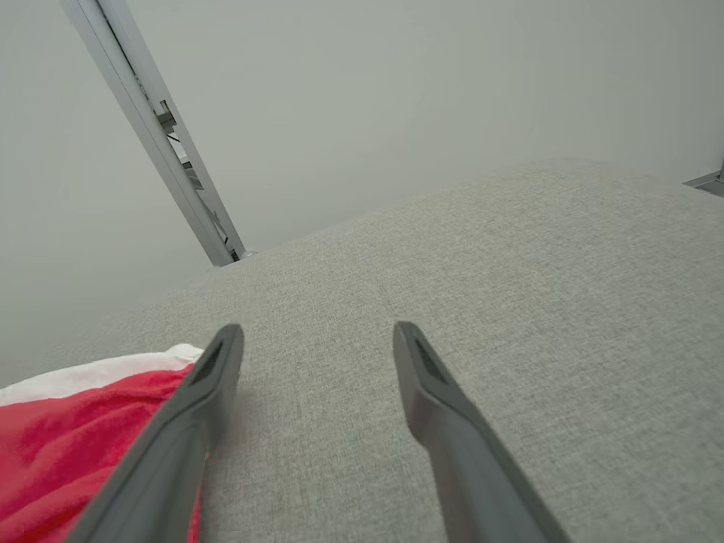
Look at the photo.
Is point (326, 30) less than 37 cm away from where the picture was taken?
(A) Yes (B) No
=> B
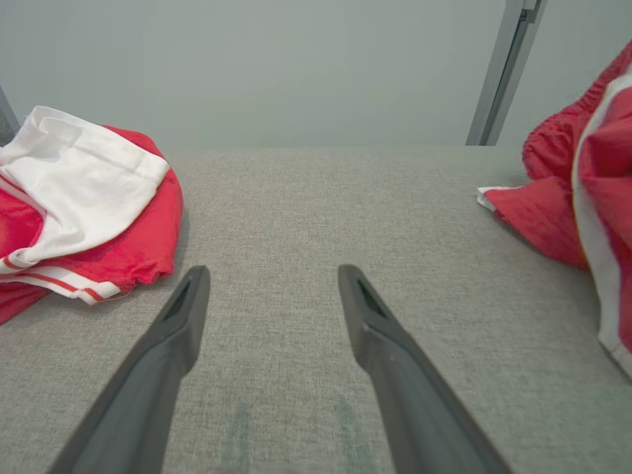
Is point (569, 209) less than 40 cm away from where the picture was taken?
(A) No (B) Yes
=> B
